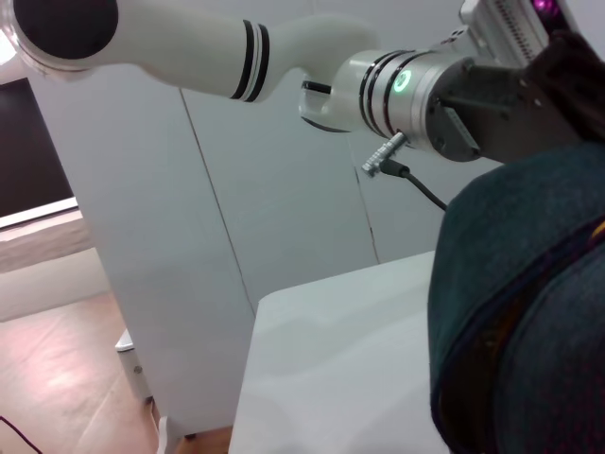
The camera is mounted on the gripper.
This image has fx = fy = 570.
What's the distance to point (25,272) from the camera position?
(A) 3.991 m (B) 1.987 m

A

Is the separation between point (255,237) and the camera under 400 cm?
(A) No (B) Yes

B

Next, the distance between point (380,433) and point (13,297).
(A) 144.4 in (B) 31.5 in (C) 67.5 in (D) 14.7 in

A

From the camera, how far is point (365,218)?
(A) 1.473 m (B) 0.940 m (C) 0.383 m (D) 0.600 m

A

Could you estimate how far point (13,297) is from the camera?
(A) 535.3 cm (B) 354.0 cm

B

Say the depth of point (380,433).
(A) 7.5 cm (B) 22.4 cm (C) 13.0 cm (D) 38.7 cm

D

